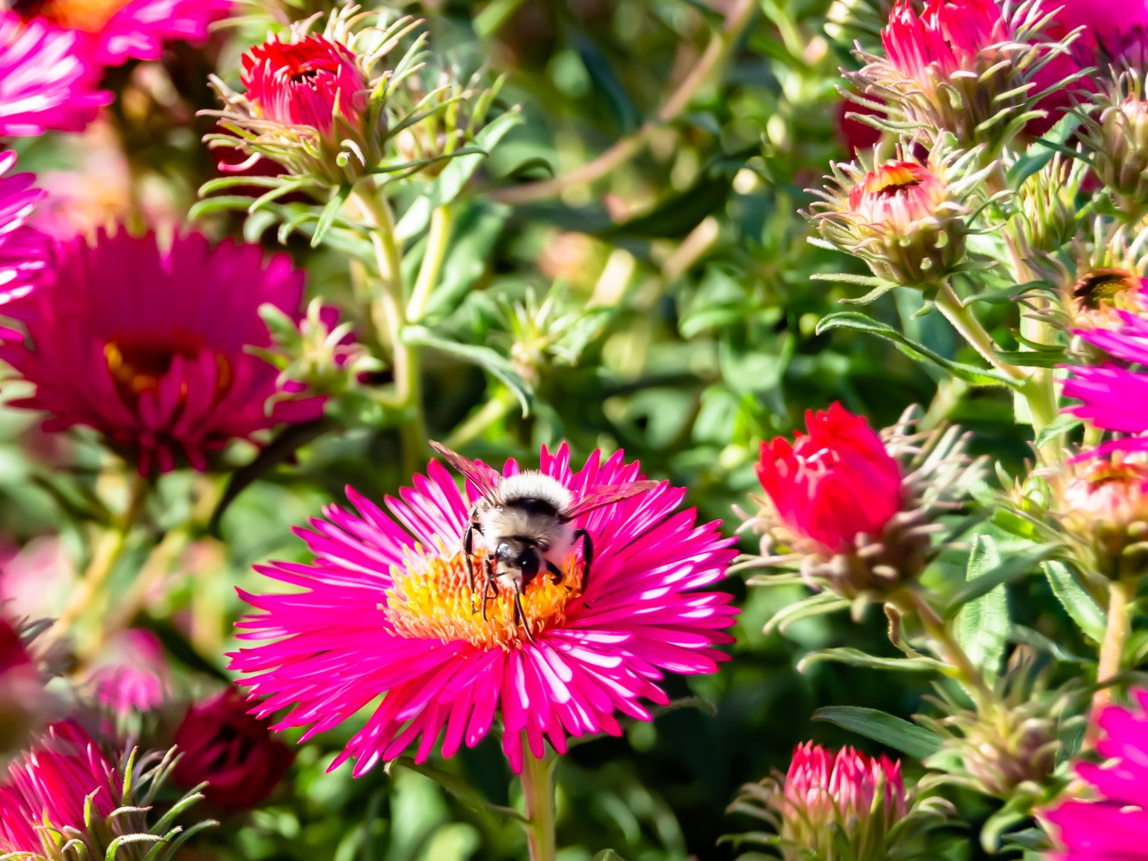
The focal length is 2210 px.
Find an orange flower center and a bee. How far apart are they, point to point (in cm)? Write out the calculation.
Orange flower center: at (466, 604), depth ≈ 18.8 cm
Bee: at (527, 526), depth ≈ 18.4 cm
Offset across the image ≈ 0.8 cm
Depth offset = 18.8 - 18.4 = 0.4 cm
Total distance = sqrt(offset across the image^2 + depth offset^2) = sqrt(0.8^2 + 0.4^2) = 0.9 cm
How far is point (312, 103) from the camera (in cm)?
18.2
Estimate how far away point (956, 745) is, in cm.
15.3
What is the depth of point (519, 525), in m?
0.184
